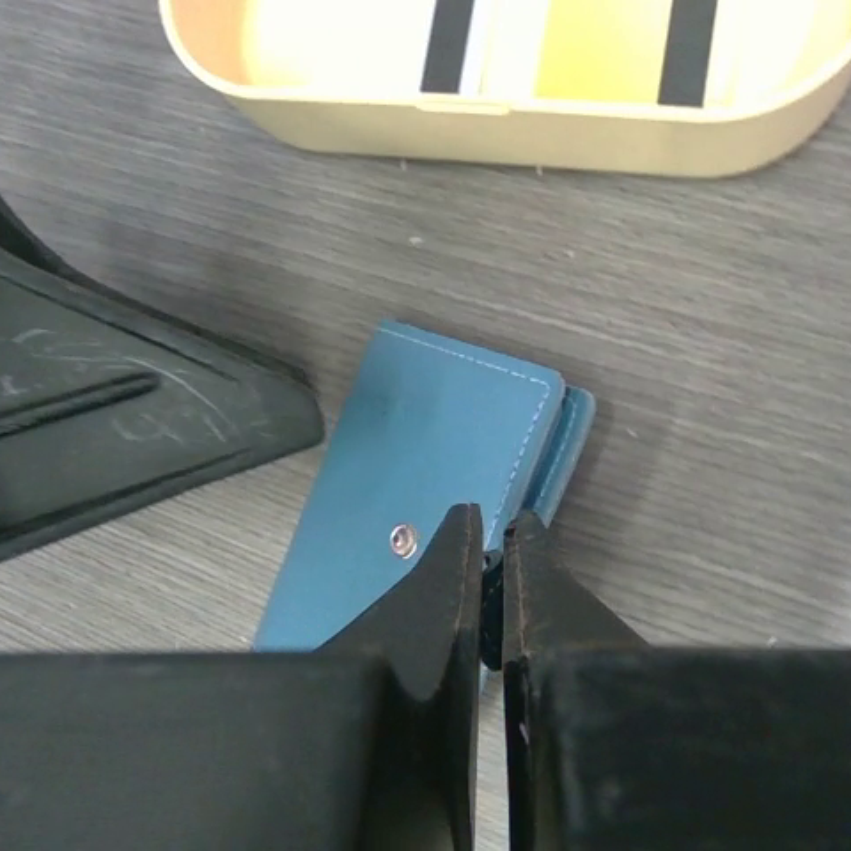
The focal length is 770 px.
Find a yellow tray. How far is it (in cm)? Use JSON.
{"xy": [527, 128], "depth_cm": 19.3}
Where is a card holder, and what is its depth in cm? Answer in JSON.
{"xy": [429, 435], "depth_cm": 19.7}
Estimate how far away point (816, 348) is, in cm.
20.4
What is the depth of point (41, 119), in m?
0.27
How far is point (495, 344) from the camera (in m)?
0.23
